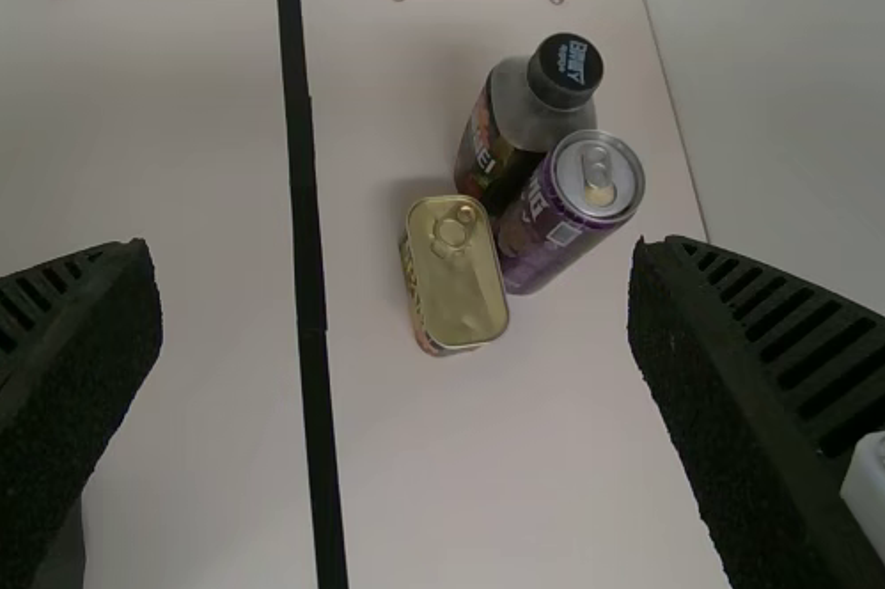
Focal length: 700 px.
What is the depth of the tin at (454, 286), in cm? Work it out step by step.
True size ≈ 10.2 cm
Edges: (438, 197), (466, 351)
Size in the image = √((466 - 438)² + (351 - 197)²) = 157 px
Distance = focal length × true size / size in the image = 700 × 10.2 / 157 = 45.5 cm
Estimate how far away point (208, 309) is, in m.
0.46
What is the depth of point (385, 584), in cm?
41.8
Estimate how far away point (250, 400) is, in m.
0.44
